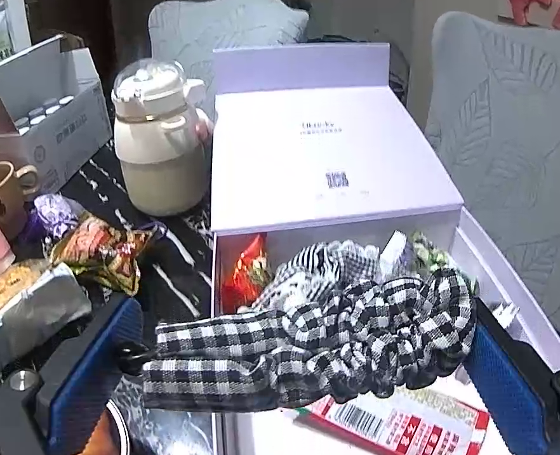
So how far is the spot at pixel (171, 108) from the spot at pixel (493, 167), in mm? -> It comes to 429 mm.
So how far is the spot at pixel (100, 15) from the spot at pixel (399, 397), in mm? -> It comes to 3904 mm.
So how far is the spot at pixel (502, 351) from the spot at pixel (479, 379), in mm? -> It comes to 15 mm.
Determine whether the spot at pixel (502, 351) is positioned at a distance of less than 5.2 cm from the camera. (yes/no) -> no
